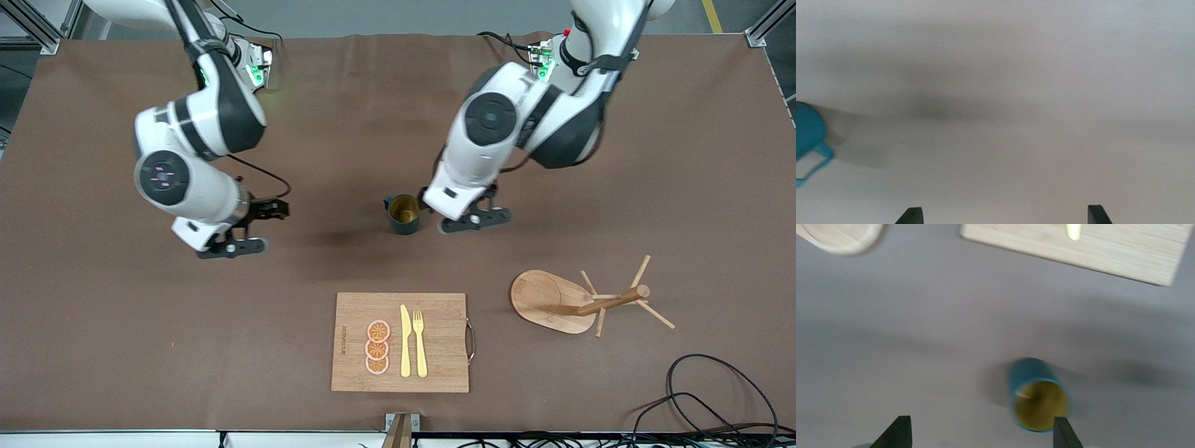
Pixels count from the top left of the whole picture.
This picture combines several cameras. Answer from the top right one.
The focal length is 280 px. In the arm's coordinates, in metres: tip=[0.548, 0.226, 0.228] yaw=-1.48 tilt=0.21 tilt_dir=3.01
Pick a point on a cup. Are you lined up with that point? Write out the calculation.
Cup: at (805, 140)
Where the gripper would land: (1022, 100)
Error right in the image ≈ -0.276 m
Error up in the image ≈ -0.039 m
Image right, in the arm's axes = (cos(yaw), sin(yaw)) = (cos(-1.48), sin(-1.48)) = (0.091, -0.996)
Image up, in the arm's axes = (-sin(yaw), cos(yaw)) = (0.996, 0.091)
Move = error right * image right + error up * image up = -0.276 * (0.091, -0.996) + (-0.039) * (0.996, 0.091) = (-0.064, 0.271) m
Goal = tip + move = (0.548, 0.226) + (-0.064, 0.271) = (0.484, 0.497) m
Distance to move = sqrt((-0.064)^2 + 0.271^2) = 0.278 m
Lined up (within 0.02 m)? 0.278 >= 0.02, so no
